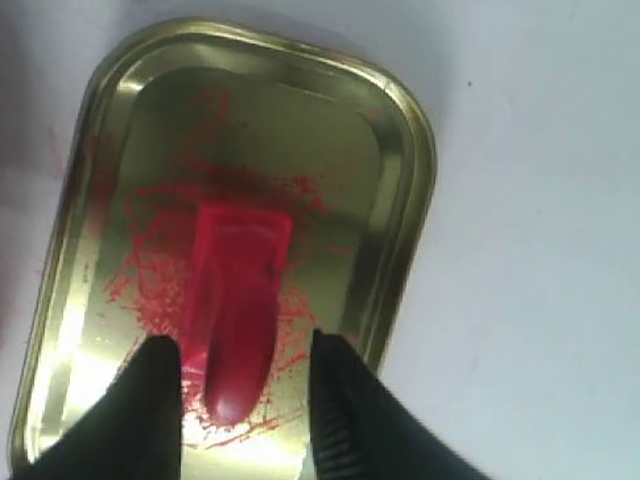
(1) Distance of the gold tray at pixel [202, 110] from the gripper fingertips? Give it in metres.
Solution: 0.069 m
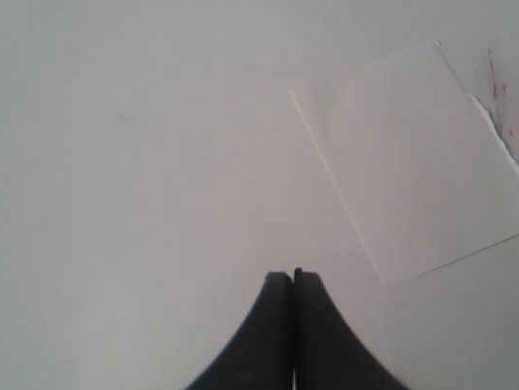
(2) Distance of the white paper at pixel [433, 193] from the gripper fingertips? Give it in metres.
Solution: 0.180 m
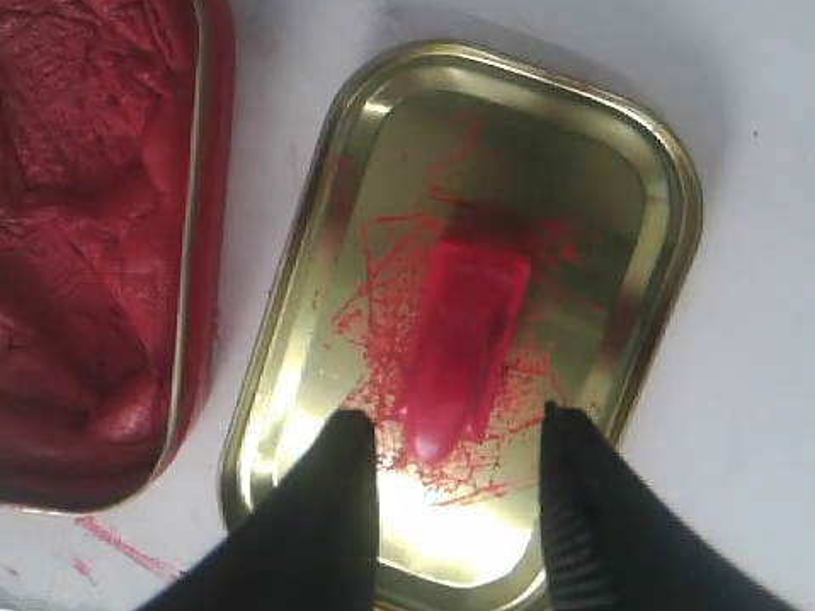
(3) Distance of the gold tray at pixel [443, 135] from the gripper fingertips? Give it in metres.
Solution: 0.090 m
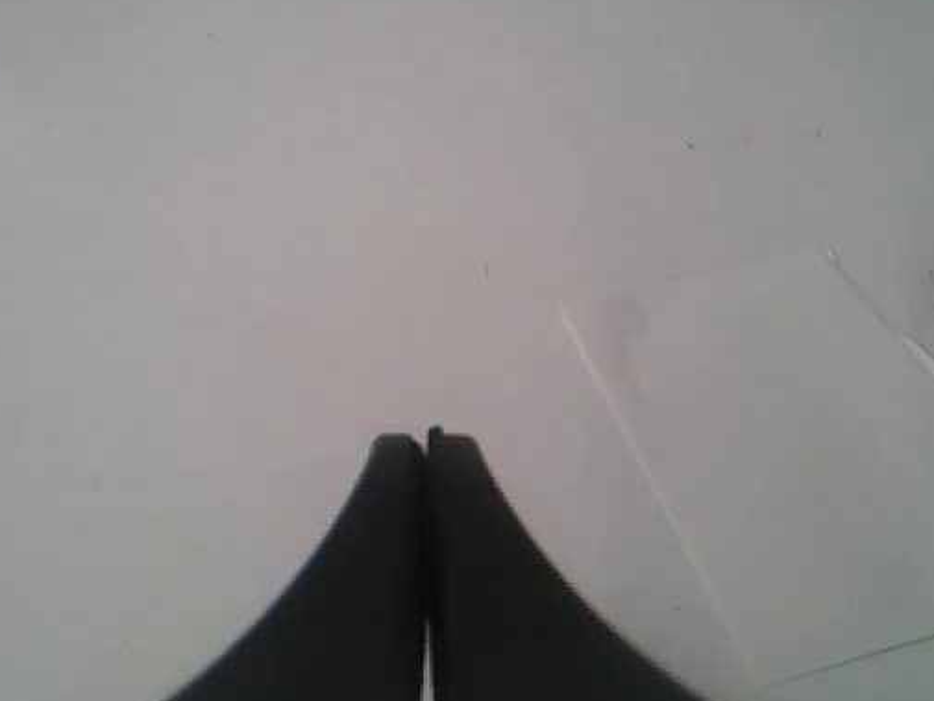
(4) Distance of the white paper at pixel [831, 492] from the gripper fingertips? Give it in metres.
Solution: 0.192 m
